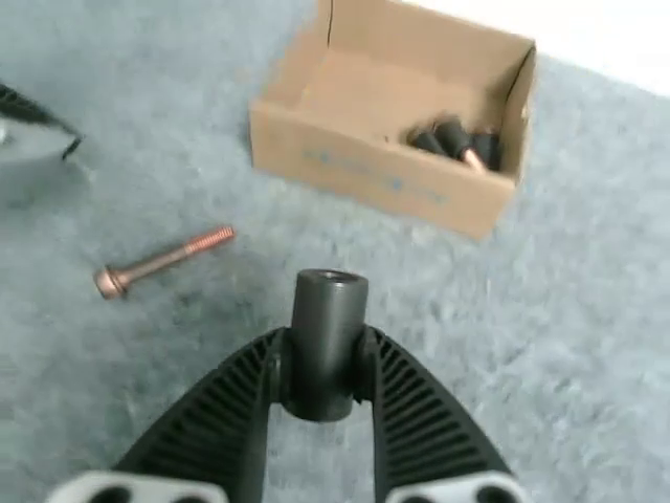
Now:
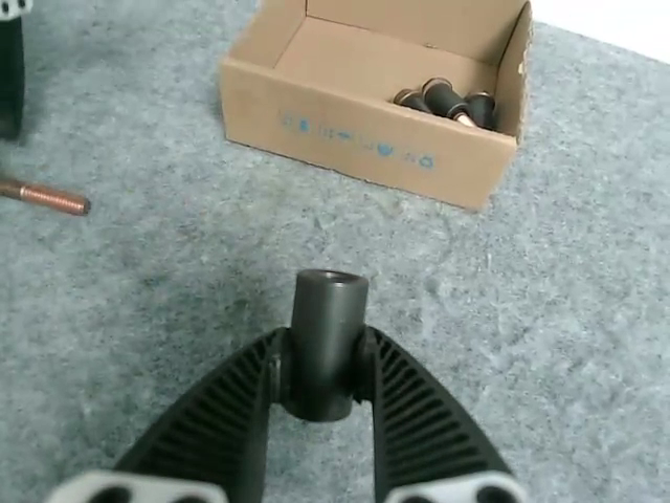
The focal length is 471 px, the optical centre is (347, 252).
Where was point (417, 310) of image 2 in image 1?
[421, 330]
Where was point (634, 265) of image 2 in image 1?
[622, 295]
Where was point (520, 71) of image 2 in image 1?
[523, 116]
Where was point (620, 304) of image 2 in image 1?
[606, 330]
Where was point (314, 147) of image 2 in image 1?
[333, 178]
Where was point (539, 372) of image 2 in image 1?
[529, 391]
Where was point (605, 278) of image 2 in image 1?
[594, 306]
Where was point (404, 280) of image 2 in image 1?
[411, 302]
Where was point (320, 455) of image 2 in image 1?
[332, 457]
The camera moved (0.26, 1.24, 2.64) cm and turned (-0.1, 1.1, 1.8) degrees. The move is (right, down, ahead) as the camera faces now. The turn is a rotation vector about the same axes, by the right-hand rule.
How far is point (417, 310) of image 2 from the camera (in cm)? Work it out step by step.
Match in image 1: (421, 330)
Lens distortion: small
Without the rotation = (421, 330) rotated by (0.1, -1.1, -1.8) degrees = (414, 327)
Shift in y = 327 − 310 = 17 px
Pixels from centre = 327 − 252 = 75 px
Depth = (focal length × move down − pixels from centre × move ahead) / shift = (471 × 1.24 − 75 × 2.64) / 17 = (584.04 − 198) / 17 = 386.04 / 17 = 22.7 cm
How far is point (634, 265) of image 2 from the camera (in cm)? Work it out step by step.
Match in image 1: (622, 295)
Lens distortion: small
Without the rotation = (622, 295) rotated by (0.1, -1.1, -1.8) degrees = (611, 285)
Shift in x = 611 − 634 = -23 px
Pixels from centre = 611 − 347 = 264 px
Depth = (focal length × move right − pixels from centre × move ahead) / shift = (471 × 0.26 − 264 × 2.64) / (-23) = (122.46 − 696.96) / (-23) = -574.5 / (-23) = 25.0 cm
